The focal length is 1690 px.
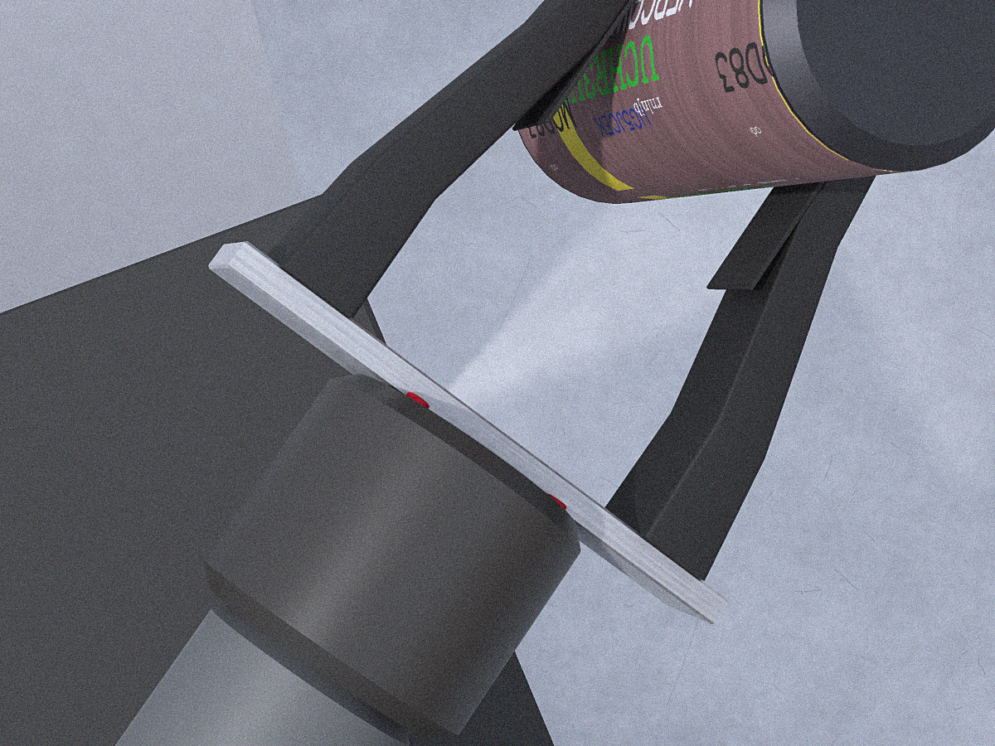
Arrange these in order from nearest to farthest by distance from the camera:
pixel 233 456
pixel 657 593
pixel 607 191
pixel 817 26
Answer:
pixel 817 26, pixel 657 593, pixel 607 191, pixel 233 456

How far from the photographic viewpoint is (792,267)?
341 millimetres

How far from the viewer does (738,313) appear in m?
0.349

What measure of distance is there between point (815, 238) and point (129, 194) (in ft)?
1.507

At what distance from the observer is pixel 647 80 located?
32.5 centimetres

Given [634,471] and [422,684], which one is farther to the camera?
[634,471]

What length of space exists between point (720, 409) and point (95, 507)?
214mm

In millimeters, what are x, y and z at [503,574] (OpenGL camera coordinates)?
(1, -36, -306)

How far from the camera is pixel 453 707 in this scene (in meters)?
0.309

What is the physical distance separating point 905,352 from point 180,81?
724 millimetres

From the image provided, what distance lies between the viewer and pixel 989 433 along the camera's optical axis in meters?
1.230

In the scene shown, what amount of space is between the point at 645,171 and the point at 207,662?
0.134 meters

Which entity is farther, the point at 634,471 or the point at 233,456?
the point at 233,456

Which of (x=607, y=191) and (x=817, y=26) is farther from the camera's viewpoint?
(x=607, y=191)

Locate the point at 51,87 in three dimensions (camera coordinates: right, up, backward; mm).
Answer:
(-170, 109, -647)

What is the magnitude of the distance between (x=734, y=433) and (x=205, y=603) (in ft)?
0.625

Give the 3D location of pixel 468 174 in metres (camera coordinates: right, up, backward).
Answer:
(-0.022, 0.153, -1.307)

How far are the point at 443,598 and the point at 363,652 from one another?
17mm

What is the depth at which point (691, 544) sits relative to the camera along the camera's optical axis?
0.335 metres

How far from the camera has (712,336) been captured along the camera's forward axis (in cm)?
35.5

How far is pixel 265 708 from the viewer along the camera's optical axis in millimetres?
301

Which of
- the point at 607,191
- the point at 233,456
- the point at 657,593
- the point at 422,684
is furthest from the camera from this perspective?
the point at 233,456

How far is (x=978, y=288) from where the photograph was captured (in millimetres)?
1270
